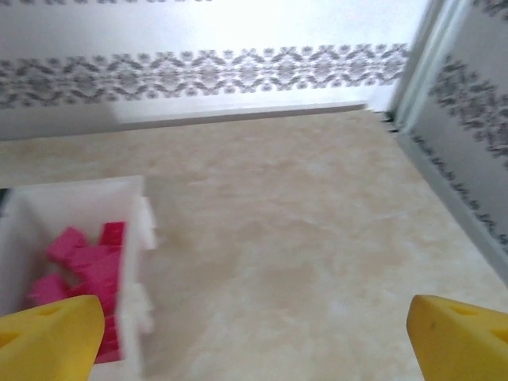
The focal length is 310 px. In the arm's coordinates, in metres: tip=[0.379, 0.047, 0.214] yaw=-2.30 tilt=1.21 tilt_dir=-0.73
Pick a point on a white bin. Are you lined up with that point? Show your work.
White bin: at (37, 212)
Where the gripper would land, going straight down: below the image
Error right in the image ≈ -0.211 m
Error up in the image ≈ 0.160 m
Image right, in the arm's axes = (cos(yaw), sin(yaw)) = (cos(-2.30), sin(-2.30)) = (-0.666, -0.746)
Image up, in the arm's axes = (-sin(yaw), cos(yaw)) = (0.746, -0.666)
Move = error right × image right + error up × image up = -0.211 × (-0.666, -0.746) + 0.160 × (0.746, -0.666) = (0.260, 0.051) m
New position = tip + move = (0.379, 0.047) + (0.260, 0.051) = (0.639, 0.098) m
Distance to move = √(0.260² + 0.051²) = 0.265 m
Lined up (within 0.02 m)? 0.265 ≥ 0.02, so no
